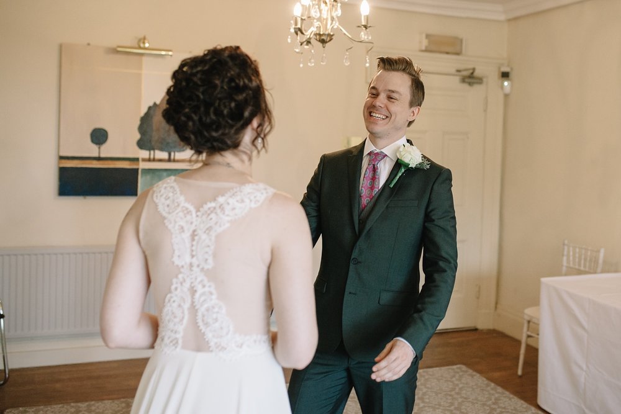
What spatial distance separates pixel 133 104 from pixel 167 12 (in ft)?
2.38

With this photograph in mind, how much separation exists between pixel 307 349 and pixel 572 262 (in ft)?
12.5

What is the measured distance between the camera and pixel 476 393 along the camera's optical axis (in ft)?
13.2

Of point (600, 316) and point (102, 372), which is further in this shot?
point (102, 372)

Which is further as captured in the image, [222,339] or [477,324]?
[477,324]

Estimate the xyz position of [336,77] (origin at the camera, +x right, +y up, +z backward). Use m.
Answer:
(0.21, 1.04, -5.04)

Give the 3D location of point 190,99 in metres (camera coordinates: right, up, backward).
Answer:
(-0.26, 0.23, -1.35)

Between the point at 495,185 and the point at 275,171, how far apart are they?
204 centimetres

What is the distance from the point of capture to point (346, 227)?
7.04 ft

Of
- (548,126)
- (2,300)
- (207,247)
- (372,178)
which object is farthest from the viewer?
(548,126)

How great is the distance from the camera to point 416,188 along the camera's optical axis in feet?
6.97

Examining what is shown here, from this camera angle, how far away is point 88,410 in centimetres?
362

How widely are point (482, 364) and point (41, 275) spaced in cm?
323

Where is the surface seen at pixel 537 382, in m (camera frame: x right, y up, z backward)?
(1.53, -1.18, -4.23)

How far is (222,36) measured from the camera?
4719mm

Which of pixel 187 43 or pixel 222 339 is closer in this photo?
pixel 222 339

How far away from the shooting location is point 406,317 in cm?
213

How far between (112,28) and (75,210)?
1319 millimetres

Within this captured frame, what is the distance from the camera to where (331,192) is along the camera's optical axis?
2.23 m

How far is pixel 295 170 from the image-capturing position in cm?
498

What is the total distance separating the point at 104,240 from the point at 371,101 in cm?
295

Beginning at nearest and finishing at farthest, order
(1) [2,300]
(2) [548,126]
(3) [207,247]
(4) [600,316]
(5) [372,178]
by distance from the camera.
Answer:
1. (3) [207,247]
2. (5) [372,178]
3. (4) [600,316]
4. (1) [2,300]
5. (2) [548,126]

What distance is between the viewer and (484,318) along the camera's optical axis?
18.5 ft
